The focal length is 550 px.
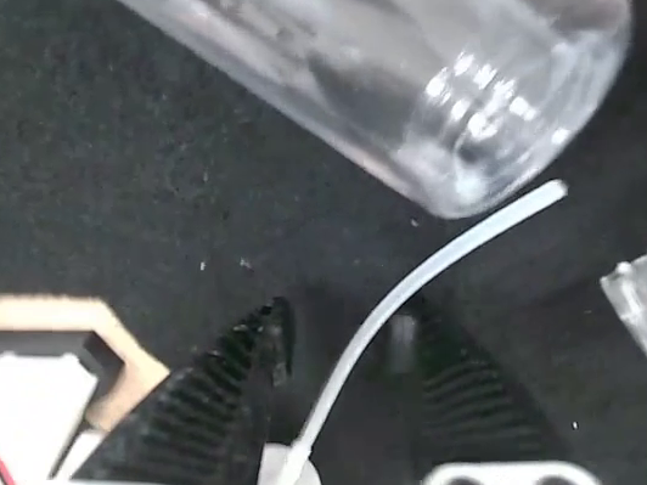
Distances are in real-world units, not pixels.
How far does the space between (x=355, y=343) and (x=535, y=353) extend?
0.045 metres

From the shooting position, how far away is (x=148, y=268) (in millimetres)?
132

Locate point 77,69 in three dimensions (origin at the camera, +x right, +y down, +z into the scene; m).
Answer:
(-0.049, -0.034, 0.112)

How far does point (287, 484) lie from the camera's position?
151mm

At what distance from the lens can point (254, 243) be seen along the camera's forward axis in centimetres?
12.8

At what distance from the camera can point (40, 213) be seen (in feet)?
0.415

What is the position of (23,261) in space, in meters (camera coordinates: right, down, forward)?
(-0.071, 0.005, 0.133)

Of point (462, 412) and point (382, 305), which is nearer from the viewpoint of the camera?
point (462, 412)

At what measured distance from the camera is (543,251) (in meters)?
0.124

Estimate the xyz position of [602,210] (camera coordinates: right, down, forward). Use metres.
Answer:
(0.061, -0.007, 0.120)

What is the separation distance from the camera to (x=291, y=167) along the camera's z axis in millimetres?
119

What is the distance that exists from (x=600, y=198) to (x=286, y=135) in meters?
0.069

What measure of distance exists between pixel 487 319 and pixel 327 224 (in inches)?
1.81

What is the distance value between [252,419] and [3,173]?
0.252ft

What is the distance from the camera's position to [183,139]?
0.385ft

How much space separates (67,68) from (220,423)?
75 mm

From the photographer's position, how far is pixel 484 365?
106 millimetres

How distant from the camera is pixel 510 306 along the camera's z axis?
0.431ft

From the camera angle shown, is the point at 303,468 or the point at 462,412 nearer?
the point at 462,412

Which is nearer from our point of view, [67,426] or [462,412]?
[462,412]
